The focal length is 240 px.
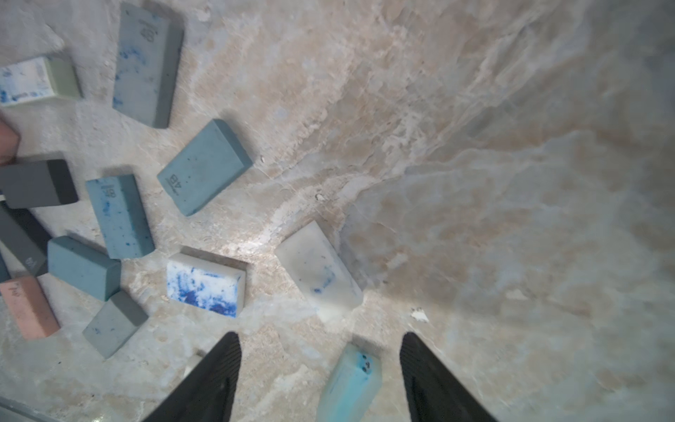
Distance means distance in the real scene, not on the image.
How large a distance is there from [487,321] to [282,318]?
0.348 ft

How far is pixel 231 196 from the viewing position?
0.125 m

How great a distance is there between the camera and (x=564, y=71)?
86 millimetres

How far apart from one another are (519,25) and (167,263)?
0.616ft

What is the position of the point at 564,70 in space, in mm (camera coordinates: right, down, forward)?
(88, -48, 86)

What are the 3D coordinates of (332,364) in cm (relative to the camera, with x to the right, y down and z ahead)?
(0.6, 8.4, 13.8)

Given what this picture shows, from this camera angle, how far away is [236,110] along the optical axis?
11.4 cm

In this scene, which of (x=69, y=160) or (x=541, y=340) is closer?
(x=541, y=340)

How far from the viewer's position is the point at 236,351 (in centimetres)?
9.2

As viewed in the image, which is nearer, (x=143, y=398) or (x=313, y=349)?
(x=313, y=349)

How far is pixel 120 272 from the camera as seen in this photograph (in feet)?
0.507

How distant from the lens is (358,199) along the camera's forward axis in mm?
112

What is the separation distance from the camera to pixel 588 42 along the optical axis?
83 mm

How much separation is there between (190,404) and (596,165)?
0.156 metres

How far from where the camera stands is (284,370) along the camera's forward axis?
0.481 feet

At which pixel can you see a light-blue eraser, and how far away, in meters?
(351, 383), 0.123 meters

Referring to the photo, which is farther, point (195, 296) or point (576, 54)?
point (195, 296)

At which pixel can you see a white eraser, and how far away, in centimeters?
(317, 270), 11.4 centimeters

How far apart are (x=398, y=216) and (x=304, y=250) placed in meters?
0.046
